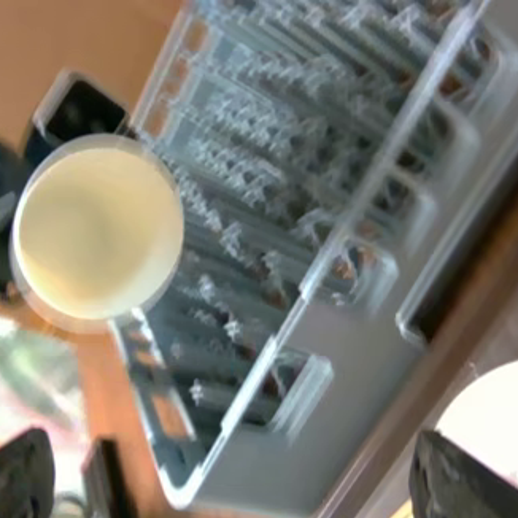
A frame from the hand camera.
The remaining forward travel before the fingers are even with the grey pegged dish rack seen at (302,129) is 42.6 centimetres.
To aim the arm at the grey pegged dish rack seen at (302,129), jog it 6.9 centimetres to the right and 0.3 centimetres up.
